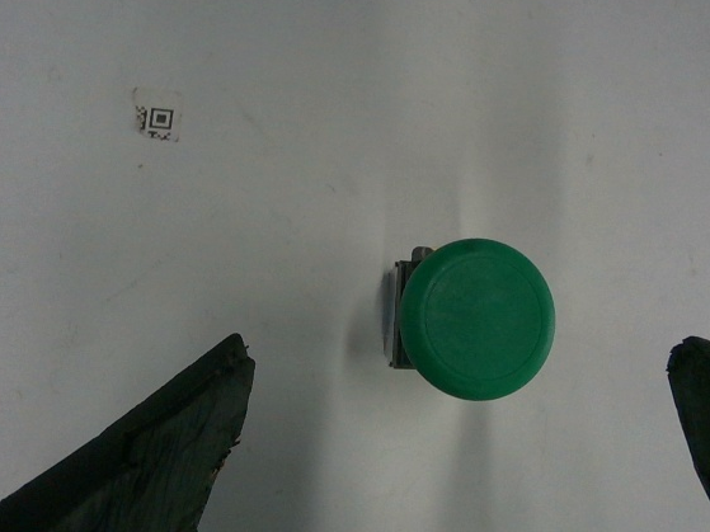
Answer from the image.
Query: Say whether the arm needs to shift left or right to align with the small printed square marker.
Result: left
Query: How far must the arm move sideways so the gripper is aligned with the green button? Use mm.
Result: right: 6 mm
Query: Would you say the end effector should go up or down, in its camera view, to point directly at the small printed square marker?
Result: up
